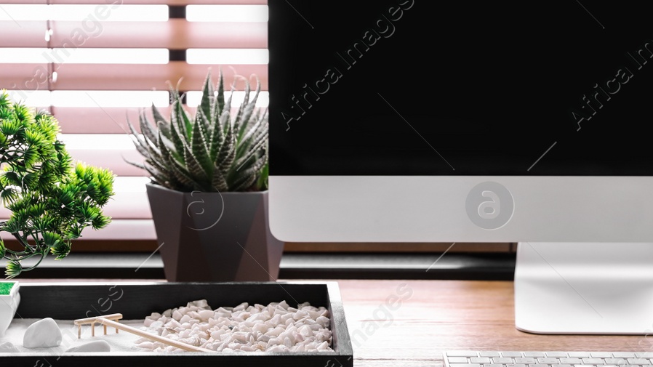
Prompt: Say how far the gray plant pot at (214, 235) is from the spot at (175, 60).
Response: 300 millimetres

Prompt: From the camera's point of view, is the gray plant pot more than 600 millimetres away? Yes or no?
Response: Yes

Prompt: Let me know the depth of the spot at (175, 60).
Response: 1247 millimetres

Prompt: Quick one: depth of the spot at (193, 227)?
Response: 1012 millimetres

